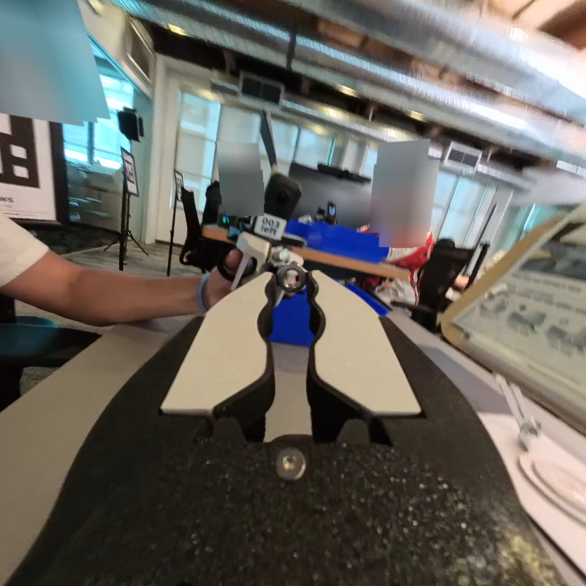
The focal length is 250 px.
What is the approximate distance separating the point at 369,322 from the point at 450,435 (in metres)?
0.041

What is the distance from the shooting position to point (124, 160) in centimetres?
174.5

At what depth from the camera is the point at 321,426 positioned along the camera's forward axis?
0.286 metres

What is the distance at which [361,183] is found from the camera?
3.960 meters

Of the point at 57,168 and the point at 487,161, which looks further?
the point at 487,161

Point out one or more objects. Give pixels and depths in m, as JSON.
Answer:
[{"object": "framed instruction board", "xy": [523, 310], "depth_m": 0.294}, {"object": "silver hex nut", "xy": [290, 279], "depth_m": 0.137}]

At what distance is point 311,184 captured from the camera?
3816mm

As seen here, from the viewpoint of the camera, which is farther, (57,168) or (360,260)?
(360,260)

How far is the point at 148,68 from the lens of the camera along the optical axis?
3757 millimetres

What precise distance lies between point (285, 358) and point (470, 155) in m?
5.775

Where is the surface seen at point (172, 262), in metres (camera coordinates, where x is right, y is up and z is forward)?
(-1.864, 0.475, 3.807)

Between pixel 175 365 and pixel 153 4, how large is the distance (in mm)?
4039

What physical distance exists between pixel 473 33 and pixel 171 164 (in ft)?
14.695

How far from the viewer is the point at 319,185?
384.1 cm

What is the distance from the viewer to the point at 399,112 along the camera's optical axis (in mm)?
4168

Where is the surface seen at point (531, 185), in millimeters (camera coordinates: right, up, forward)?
(4665, 2101, 4815)

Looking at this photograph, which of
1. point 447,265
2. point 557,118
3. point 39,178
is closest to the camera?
point 39,178

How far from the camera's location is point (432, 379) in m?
0.071
